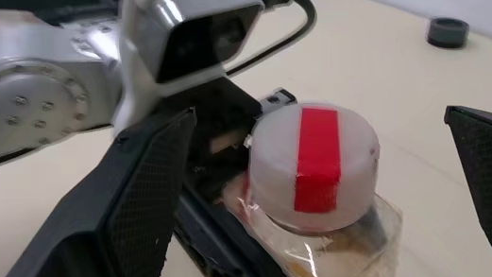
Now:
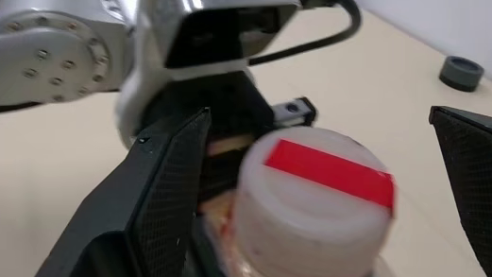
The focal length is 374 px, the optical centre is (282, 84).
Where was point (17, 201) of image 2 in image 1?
hidden
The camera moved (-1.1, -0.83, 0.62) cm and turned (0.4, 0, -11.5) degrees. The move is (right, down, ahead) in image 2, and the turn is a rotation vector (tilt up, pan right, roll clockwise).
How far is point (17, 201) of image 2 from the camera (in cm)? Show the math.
Same point in image 1: hidden, so can't triangulate
Estimated depth ≈ 28.5 cm
